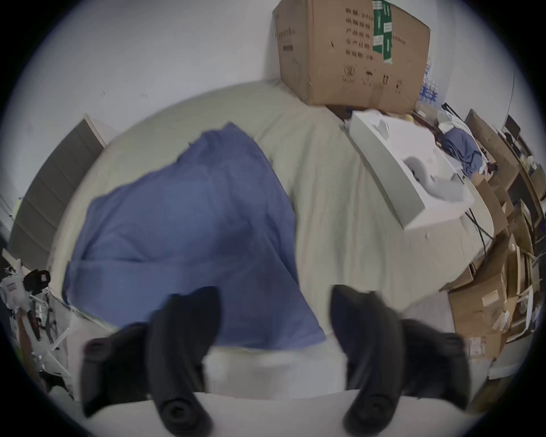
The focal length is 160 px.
- Between pixel 316,250 and pixel 308,93, which is further from where the shot was taken?
- Pixel 308,93.
- Between pixel 232,239 and pixel 345,333, which is further from where the shot was taken?
- Pixel 232,239.
- Between pixel 387,190 and pixel 397,113, which is further from where the shot was taken?
- Pixel 397,113.
- Depth estimate for pixel 301,290, please. I need it in centimetres.
- Approx. 18.5 cm.
- dist pixel 301,290 to pixel 232,239? I need it in centimetres.
- Approx. 11.5 cm.
